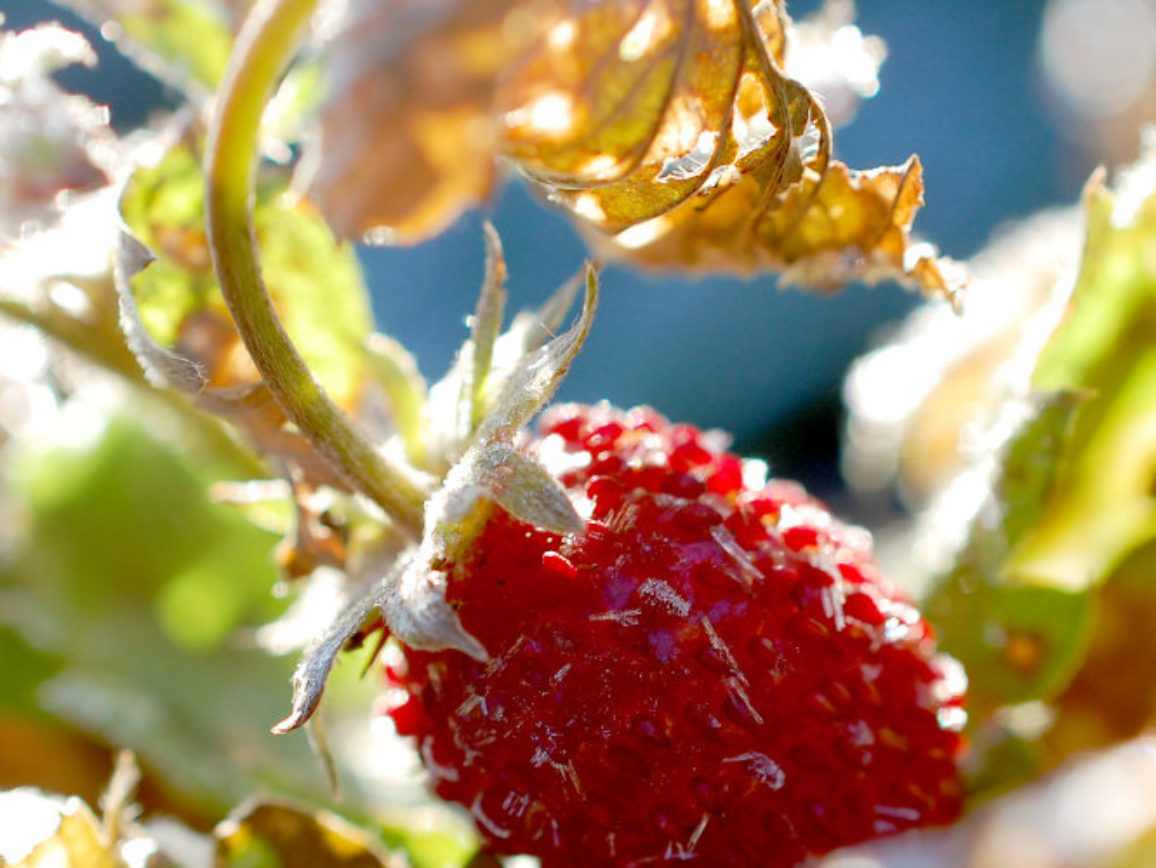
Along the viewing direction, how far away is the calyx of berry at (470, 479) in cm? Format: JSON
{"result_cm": 5.8}
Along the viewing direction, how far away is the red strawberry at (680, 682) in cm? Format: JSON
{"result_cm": 5.9}
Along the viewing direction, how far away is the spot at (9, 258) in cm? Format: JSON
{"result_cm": 7.0}
